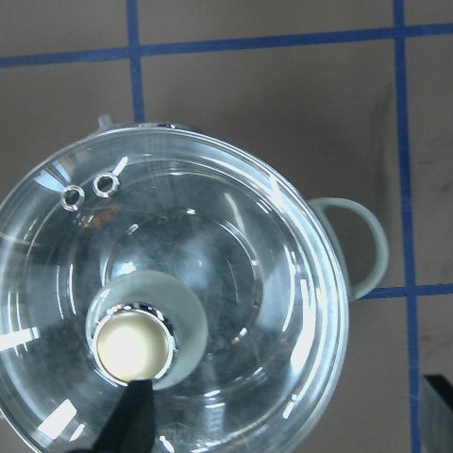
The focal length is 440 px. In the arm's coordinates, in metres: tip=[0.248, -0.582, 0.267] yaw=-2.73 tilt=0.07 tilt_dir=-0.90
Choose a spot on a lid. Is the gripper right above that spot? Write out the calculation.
Lid: pixel (155, 243)
Going straight down, the gripper lands at: (271, 299)
Error right in the image ~ -0.090 m
Error up in the image ~ 0.041 m
Image right, in the arm's axes = (cos(yaw), sin(yaw)) = (cos(-2.73), sin(-2.73)) = (-0.916, -0.400)
Image up, in the arm's axes = (-sin(yaw), cos(yaw)) = (0.400, -0.916)
Move = error right * image right + error up * image up = -0.090 * (-0.916, -0.400) + 0.041 * (0.400, -0.916) = (0.099, -0.002) m
Goal = tip + move = (0.248, -0.582) + (0.099, -0.002) = (0.347, -0.584) m
Length of the move = sqrt(0.099**2 + (-0.002)**2) = 0.099 m
Lined up (within 0.02 m)? 0.099 >= 0.02, so no
